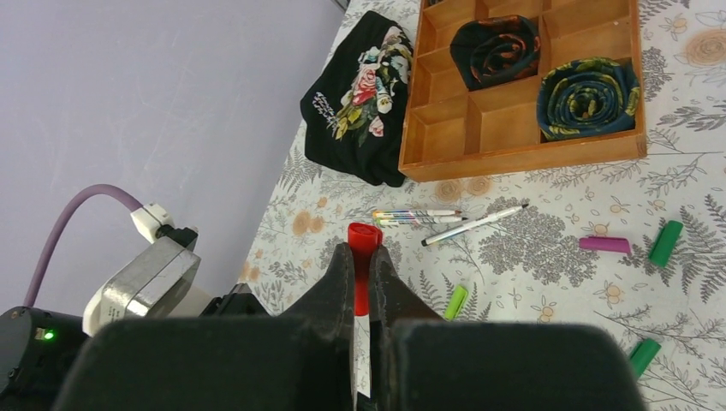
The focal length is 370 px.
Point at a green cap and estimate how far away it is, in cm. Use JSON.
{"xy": [663, 246], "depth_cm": 32.1}
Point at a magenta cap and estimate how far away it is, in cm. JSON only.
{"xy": [615, 244], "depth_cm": 34.2}
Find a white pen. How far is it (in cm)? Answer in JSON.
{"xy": [505, 213], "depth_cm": 42.3}
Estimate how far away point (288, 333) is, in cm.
3.5
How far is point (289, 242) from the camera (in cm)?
65.1
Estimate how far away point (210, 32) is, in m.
0.64
